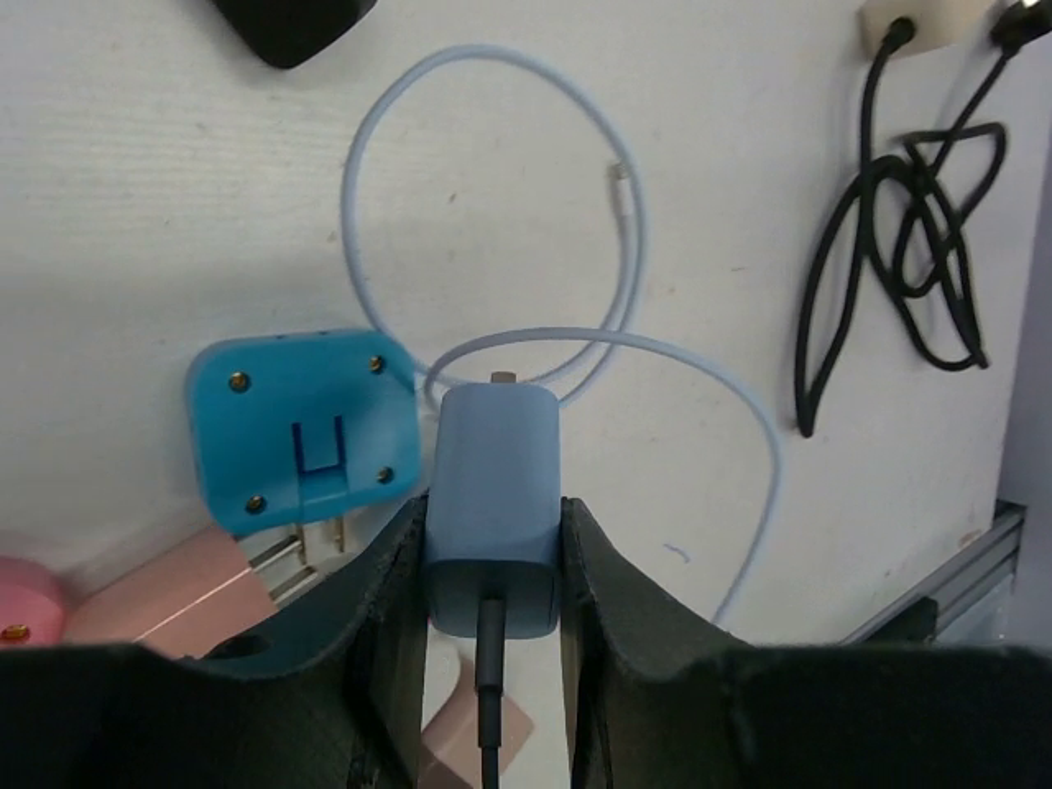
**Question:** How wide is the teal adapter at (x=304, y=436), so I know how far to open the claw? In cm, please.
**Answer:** 6.4 centimeters

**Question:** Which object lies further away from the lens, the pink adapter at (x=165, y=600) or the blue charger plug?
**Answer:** the pink adapter

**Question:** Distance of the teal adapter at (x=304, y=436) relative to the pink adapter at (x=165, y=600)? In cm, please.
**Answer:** 5.5 centimeters

